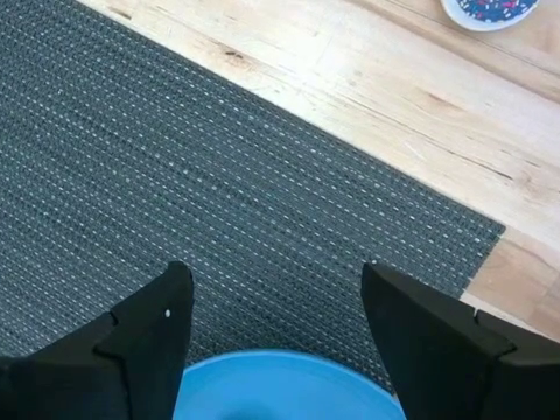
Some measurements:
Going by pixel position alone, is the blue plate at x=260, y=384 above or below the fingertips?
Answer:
Below
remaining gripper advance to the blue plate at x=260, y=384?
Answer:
8.4 cm
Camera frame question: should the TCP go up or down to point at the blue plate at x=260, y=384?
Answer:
Down
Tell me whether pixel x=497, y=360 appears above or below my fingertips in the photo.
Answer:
Below
